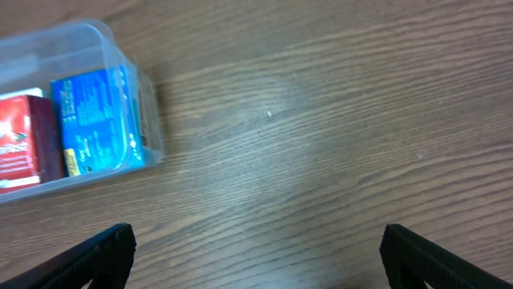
Is the red box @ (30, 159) on the left or right of the gripper as seen in the photo?
(A) right
(B) left
=> B
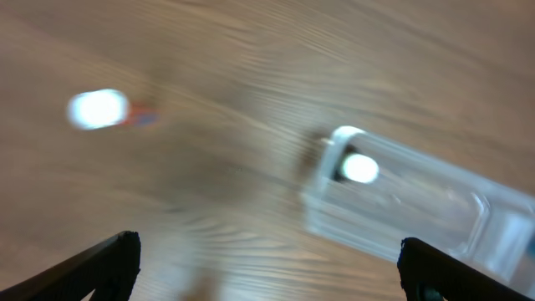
Is the white cap @ (97, 109) on the left or right of the gripper as seen in the photo?
(A) left
(B) right
=> A
